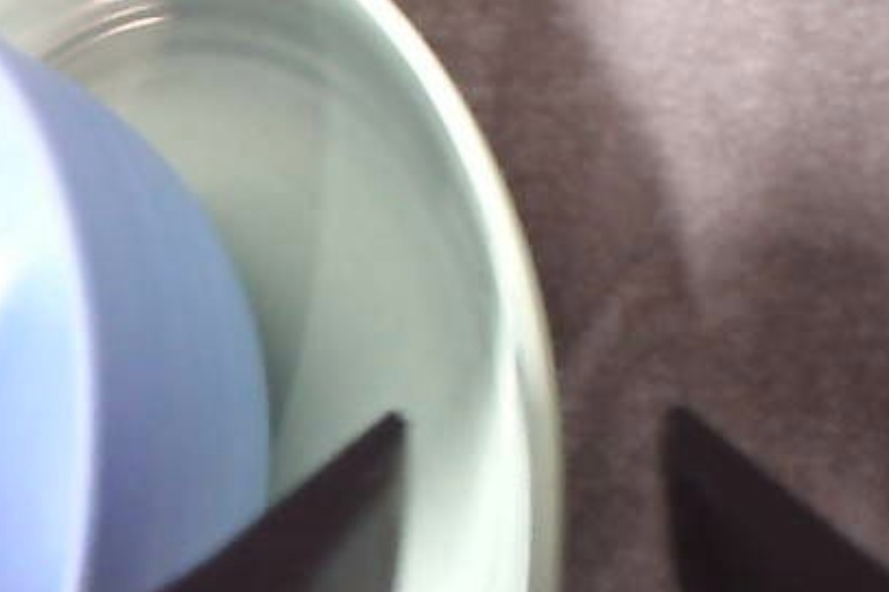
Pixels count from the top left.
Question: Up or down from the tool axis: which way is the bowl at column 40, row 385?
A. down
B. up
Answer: A.

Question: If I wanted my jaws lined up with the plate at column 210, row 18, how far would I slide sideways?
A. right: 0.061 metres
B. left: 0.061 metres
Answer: B.

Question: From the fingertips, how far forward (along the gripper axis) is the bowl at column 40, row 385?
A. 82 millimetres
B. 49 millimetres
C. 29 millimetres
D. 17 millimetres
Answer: B.

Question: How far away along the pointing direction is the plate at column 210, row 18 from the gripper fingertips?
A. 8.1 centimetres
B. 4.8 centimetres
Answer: A.

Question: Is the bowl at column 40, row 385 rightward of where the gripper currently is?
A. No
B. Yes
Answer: A.

